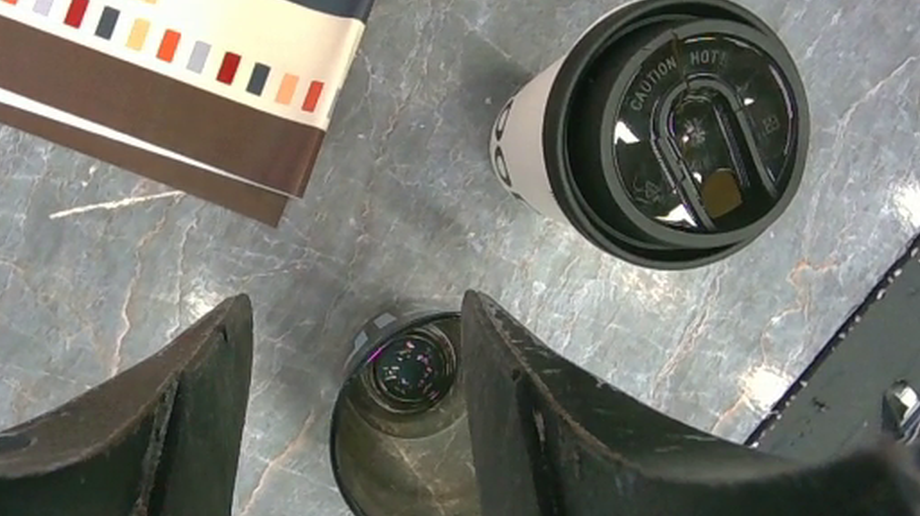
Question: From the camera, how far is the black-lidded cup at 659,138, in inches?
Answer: Approximately 8.4 inches

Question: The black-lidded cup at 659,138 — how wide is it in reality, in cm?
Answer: Approximately 8.4 centimeters

